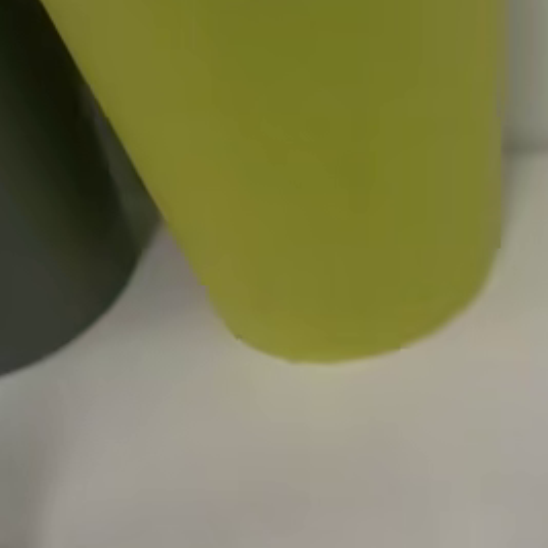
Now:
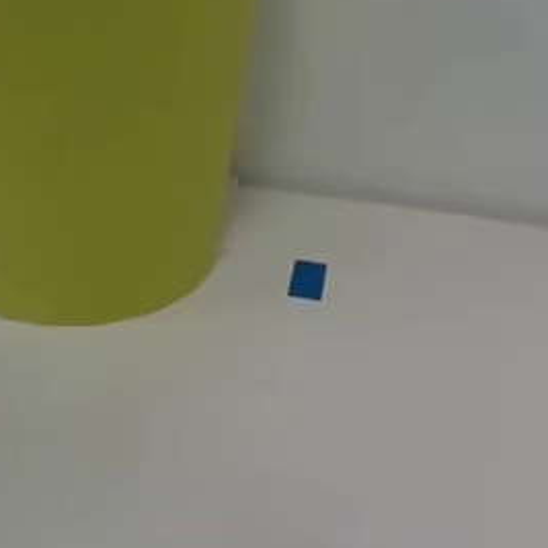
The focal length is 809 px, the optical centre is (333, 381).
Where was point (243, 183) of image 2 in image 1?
[508, 151]
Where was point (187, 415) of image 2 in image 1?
[494, 448]
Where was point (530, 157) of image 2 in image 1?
out of view
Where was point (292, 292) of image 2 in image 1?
out of view
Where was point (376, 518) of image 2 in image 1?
out of view
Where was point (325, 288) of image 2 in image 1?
out of view
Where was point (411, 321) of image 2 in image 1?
out of view
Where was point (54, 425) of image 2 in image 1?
[357, 476]
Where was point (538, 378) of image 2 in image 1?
out of view
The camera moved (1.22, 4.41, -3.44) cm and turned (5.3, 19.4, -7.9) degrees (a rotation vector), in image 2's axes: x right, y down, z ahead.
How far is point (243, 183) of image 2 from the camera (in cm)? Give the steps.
In image 1: (508, 151)
Lens distortion: small
Corrected for the turn = (508, 151) rotated by (-5.3, -19.4, 7.9) degrees = (255, 241)
Shift in y = 241 − 183 = 58 px
Pixels from centre = 241 − 381 = -140 px
Depth = (focal length × move down − pixels from centre × move ahead) ÷ shift = (809 × 4.41 − (-140) × (-3.44)) ÷ 58 = (3567.69 − 481.6) ÷ 58 = 3086.09 ÷ 58 = 53.2 cm
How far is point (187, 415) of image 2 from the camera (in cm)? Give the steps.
In image 1: (494, 448)
Lens distortion: small
Corrected for the turn = (494, 448) rotated by (-5.3, -19.4, 7.9) degrees = (202, 526)
Shift in y = 526 − 415 = 111 px
Pixels from centre = 526 − 381 = 145 px
Depth = (focal length × move down − pixels from centre × move ahead) ÷ shift = (809 × 4.41 − 145 × (-3.44)) ÷ 111 = (3567.69 − (-498.8)) ÷ 111 = 4066.49 ÷ 111 = 36.6 cm
